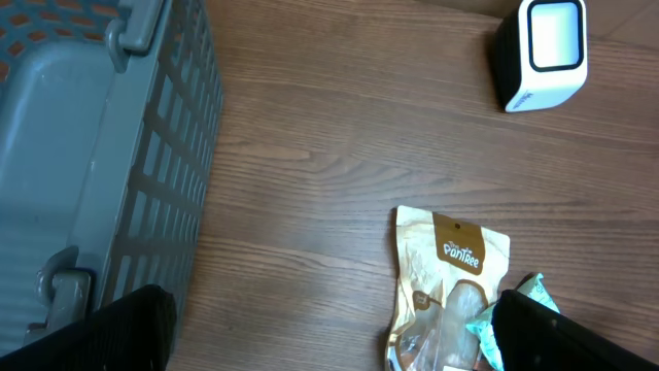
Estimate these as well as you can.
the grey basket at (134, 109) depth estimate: 14.7 cm
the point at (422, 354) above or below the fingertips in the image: below
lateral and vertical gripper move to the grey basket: 8.6 cm left, then 3.8 cm up
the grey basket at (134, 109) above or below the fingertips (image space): above
